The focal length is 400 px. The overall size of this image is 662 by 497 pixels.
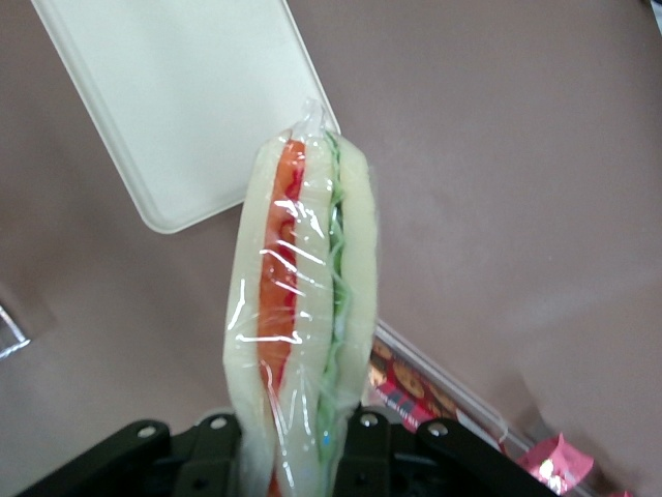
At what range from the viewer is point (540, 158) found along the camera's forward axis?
18.42 inches

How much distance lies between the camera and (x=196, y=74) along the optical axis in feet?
1.529

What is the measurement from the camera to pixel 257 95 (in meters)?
0.467

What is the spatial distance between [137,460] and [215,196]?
423 mm

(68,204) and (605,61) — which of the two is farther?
(68,204)

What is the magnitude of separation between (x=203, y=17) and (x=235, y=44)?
47mm

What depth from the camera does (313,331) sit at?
12.7cm

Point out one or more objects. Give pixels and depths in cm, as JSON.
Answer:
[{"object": "sandwich", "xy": [302, 311], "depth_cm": 13.0}]

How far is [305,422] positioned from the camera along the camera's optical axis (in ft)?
0.385

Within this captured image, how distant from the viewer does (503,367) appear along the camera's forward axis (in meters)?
0.515

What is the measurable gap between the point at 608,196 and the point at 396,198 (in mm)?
253

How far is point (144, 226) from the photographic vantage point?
0.503 metres

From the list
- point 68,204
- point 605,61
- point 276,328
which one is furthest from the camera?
point 68,204

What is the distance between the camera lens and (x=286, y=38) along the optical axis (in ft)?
1.491

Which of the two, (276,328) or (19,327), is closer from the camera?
(276,328)

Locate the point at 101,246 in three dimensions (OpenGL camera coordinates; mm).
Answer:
(-301, 3, -510)

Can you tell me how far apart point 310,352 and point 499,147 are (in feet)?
1.396

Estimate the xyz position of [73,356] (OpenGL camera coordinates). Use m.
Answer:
(-0.357, -0.147, -0.538)
